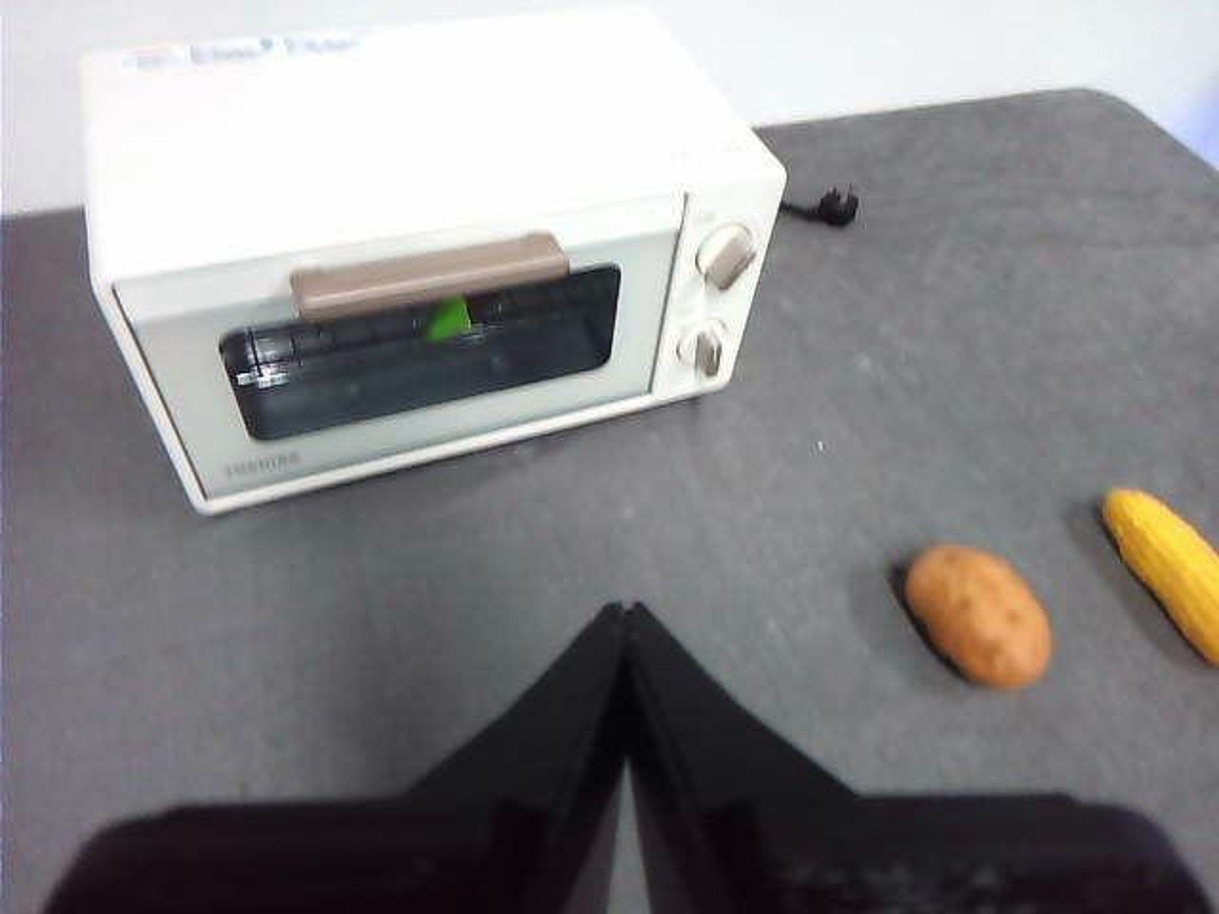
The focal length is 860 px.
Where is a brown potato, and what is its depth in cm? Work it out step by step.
Position in the image: (976, 608)
Opposite edges: (942, 653), (1019, 576)
Size in the image = √((1019 - 942)² + (653 - 576)²) = 109 px
Physical size ≈ 6.4 cm
Depth = focal length × physical size / size in the image = 860 × 6.4 / 109 = 50.5 cm
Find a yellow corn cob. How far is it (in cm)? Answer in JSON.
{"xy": [1170, 556], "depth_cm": 56.5}
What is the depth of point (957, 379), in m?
0.703
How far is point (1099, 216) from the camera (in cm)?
87.7
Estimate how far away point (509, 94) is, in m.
0.522
